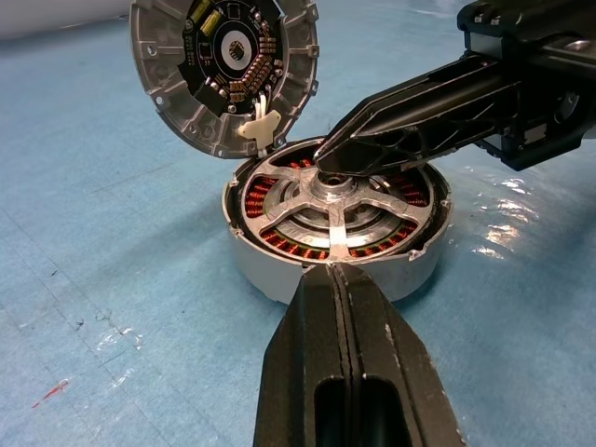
Find the distance between the motor housing at column 266, row 274 and the spot at column 187, row 427. Answer in m.
Roughly 0.056 m
Estimate the true distance between the spoked rotor at column 337, row 229 and the spot at column 55, row 311. Answer in m.
Roughly 0.122 m
What's the depth of the spoked rotor at column 337, row 229 in this frame? Answer in m.
Roughly 0.139 m
Can you estimate how far the spot at column 181, row 196 is from the lid at column 229, row 56? Answer in m.
Roughly 0.086 m
